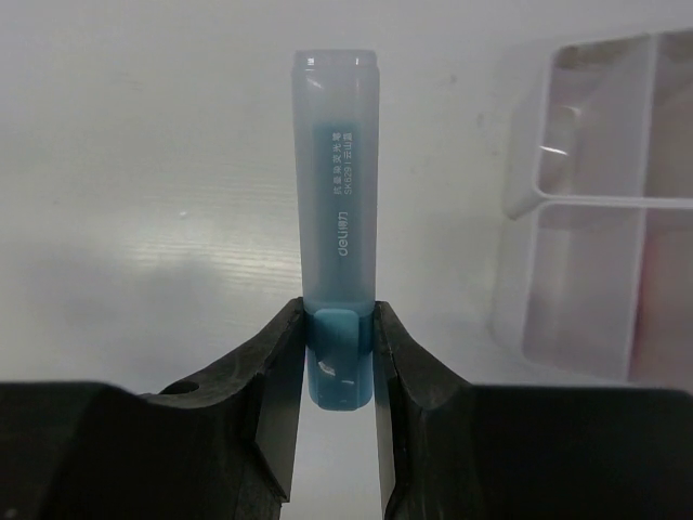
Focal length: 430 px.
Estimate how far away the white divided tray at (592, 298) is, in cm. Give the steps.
True size ≈ 18.7 cm
Edge pixels: (592, 43), (592, 373)
Size in pixels = 373 − 43 = 330 px
Distance from the camera = focal length × true size ÷ size in pixels = 430 × 18.7 ÷ 330 = 24.4 cm
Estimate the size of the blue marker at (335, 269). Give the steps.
True size ≈ 10.8 cm
Edge pixels: (335, 51), (335, 408)
Size in pixels = 408 − 51 = 357 px
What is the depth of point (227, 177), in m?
0.330
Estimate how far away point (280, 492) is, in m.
0.096
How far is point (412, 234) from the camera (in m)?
0.316
